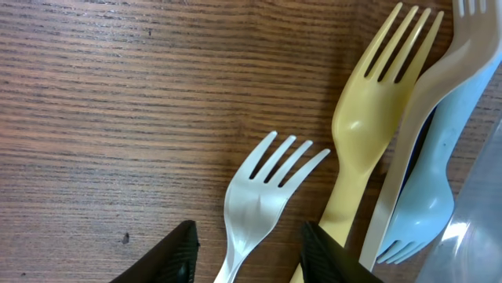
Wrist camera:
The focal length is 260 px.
Q1. From the camera's view, can you rule out the beige fork at pixel [439, 86] being to the left of the white fork at pixel [263, 196]?
Options: no | yes
A1. yes

Q2. In which direction, leftward or rightward from the camera, would a sideways sweep of the white fork at pixel [263, 196] bring it into contact with the beige fork at pixel [439, 86]?
Options: leftward | rightward
A2. rightward

Q3. Is it false that the light blue fork at pixel [428, 209] sits left of the photo's centre?
Options: no | yes
A3. yes

